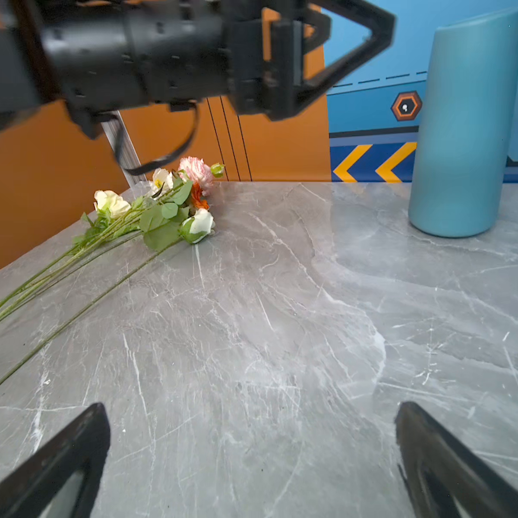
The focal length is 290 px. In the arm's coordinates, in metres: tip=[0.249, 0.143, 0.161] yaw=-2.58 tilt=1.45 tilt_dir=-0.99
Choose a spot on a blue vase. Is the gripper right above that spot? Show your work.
Blue vase: pixel (476, 47)
Spot straight below the gripper: below the picture
Error right in the picture ~ 0.231 m
Error up in the picture ~ 0.271 m
Picture right, in the arm's axes = (cos(yaw), sin(yaw)) = (cos(-2.58), sin(-2.58)) = (-0.846, -0.533)
Picture up, in the arm's axes = (-sin(yaw), cos(yaw)) = (0.533, -0.846)
Move = error right * picture right + error up * picture up = 0.231 * (-0.846, -0.533) + 0.271 * (0.533, -0.846) = (-0.051, -0.352) m
Goal = tip + move = (0.249, 0.143) + (-0.051, -0.352) = (0.198, -0.209) m
Length of the move = sqrt((-0.051)**2 + (-0.352)**2) = 0.356 m
Lined up (within 0.02 m)? 0.356 >= 0.02, so no
